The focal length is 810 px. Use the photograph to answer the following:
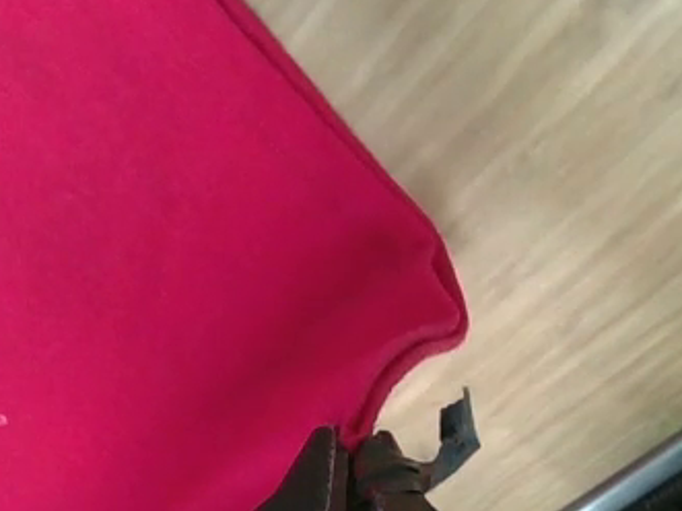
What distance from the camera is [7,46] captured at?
239 millimetres

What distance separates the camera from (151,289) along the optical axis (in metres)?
0.264

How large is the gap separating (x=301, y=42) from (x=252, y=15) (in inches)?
0.57

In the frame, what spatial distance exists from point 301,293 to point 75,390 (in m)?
0.097

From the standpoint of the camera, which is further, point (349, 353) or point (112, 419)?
point (112, 419)

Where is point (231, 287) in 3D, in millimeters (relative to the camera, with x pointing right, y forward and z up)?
(-34, 258, -11)

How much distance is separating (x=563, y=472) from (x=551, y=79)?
13.2 centimetres

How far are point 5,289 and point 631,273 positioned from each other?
7.99 inches

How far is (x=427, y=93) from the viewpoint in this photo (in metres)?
0.223

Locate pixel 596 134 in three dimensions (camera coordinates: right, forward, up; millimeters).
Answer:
(69, 219, 32)

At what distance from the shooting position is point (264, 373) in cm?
26.4

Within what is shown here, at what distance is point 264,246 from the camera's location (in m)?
0.249

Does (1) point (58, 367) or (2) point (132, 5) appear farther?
(1) point (58, 367)

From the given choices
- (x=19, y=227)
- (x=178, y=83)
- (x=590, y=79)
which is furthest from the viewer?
(x=19, y=227)

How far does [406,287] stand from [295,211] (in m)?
0.040

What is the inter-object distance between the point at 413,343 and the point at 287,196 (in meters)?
0.057

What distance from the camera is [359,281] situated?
247mm

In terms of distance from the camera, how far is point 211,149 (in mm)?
241

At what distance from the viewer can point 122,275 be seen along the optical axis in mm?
264

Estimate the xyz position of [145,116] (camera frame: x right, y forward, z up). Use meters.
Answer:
(-0.056, 0.240, 0.039)

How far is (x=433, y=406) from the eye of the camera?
0.265 m

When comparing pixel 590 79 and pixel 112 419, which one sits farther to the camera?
pixel 112 419

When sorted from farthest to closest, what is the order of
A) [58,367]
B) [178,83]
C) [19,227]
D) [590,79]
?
1. [58,367]
2. [19,227]
3. [178,83]
4. [590,79]
